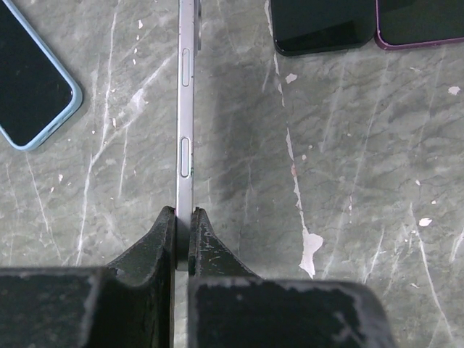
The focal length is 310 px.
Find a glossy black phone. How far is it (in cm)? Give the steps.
Pixel: (317, 25)
Edge pixels: (272, 27), (375, 27)
Apparent span = 375 - 272 = 103 px
Real span ≈ 7.1 cm
Depth = focal length * real span / apparent span = 310 * 7.1 / 103 = 21.4 cm
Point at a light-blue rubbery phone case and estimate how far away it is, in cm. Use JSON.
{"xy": [74, 104], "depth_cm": 25.2}
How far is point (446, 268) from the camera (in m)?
0.22
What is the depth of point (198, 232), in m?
0.11
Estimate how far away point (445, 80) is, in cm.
21.9
